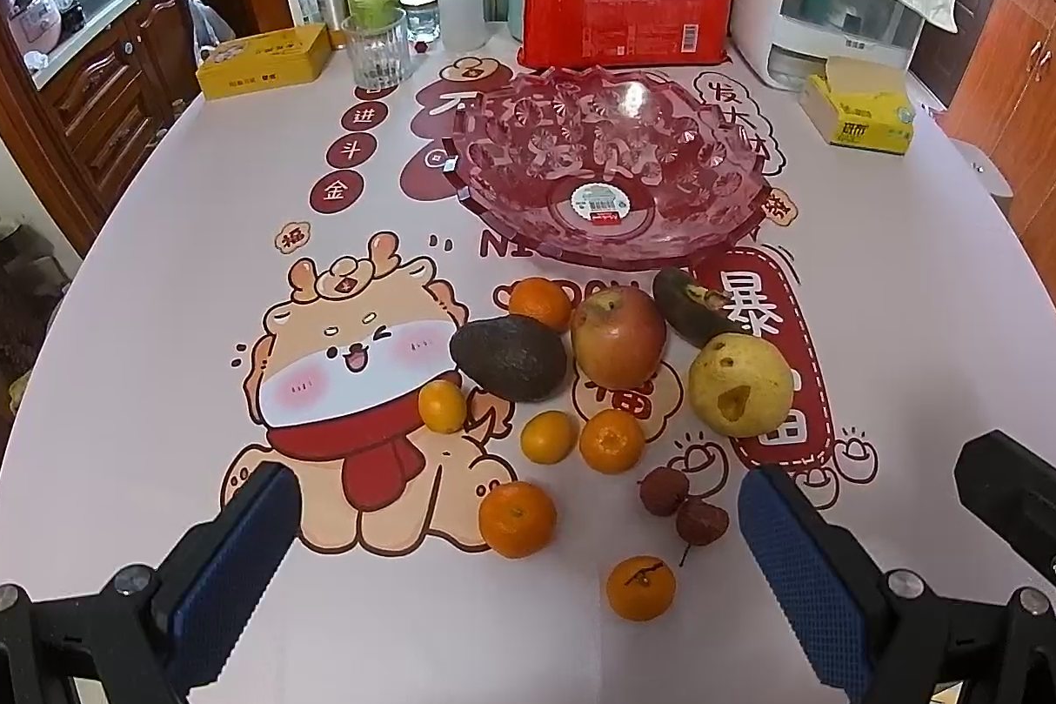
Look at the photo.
Which is closer: the dark avocado at x=514, y=358, the red package?
the dark avocado

is the dark avocado at x=514, y=358 thinner than 31 millimetres across
nope

What's the real length of the dark avocado at x=514, y=358, longest dimension?
77 millimetres

